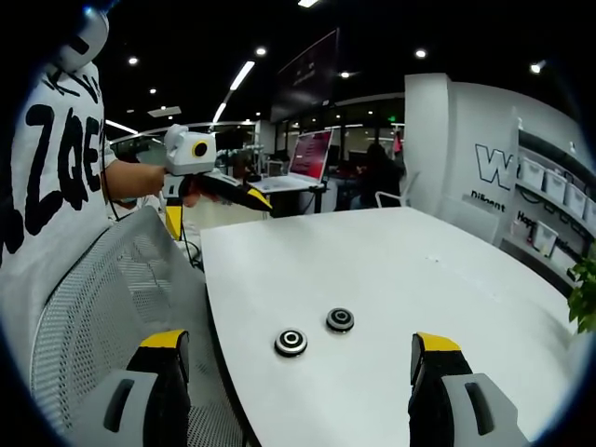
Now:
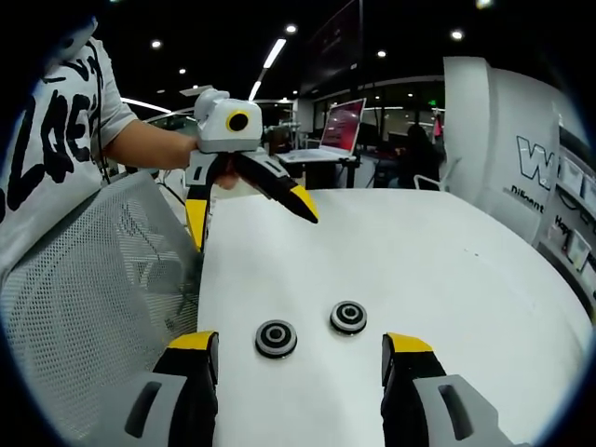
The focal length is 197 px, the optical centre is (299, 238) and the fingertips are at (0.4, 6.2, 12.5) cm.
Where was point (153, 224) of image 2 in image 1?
[163, 256]
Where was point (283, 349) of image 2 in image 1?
[297, 349]
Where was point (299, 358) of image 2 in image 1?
[309, 354]
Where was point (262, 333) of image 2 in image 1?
[280, 338]
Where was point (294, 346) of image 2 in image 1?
[306, 346]
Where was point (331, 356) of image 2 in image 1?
[333, 349]
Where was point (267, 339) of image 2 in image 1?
[285, 342]
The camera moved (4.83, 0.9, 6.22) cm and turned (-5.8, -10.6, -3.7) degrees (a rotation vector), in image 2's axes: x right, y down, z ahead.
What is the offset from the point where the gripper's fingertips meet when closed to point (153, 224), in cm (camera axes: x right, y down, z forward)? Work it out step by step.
In image 1: (163, 256)
Lens distortion: too large to triangulate
Depth by eye ≈ 22.6 cm
Right of the camera ≈ -21.1 cm
Down from the camera ≈ -2.0 cm
Offset = (right, down, depth) - fingertips = (-21.1, -2.0, 22.6) - (0.4, 6.2, 12.5) = (-21.5, -8.2, 10.1) cm
Would the fingertips close on that exact spot? no
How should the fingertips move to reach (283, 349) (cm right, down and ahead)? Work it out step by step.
In image 1: (297, 349)
Lens distortion: large, but it has little effect on this depth
With the camera's turn undone = (297, 349) rotated by (5.8, 10.6, 3.7) degrees = (327, 326)
Parallax in x = 327 - 283 = 44 px
Pixels from centre = 327 - 299 = 28 px
Depth = (focal length * move right - pixels from centre * move ahead) / parallax = (197 * 4.83 - 28 * 6.22) / 44 = (951.51 - 174.16) / 44 = 777.35 / 44 = 17.7 cm
Right of the camera ≈ -1.7 cm
Down from the camera ≈ 11.2 cm
Offset = (right, down, depth) - fingertips = (-1.7, 11.2, 17.7) - (0.4, 6.2, 12.5) = (-2.1, 5.0, 5.2) cm
Would the fingertips close on that exact spot? no
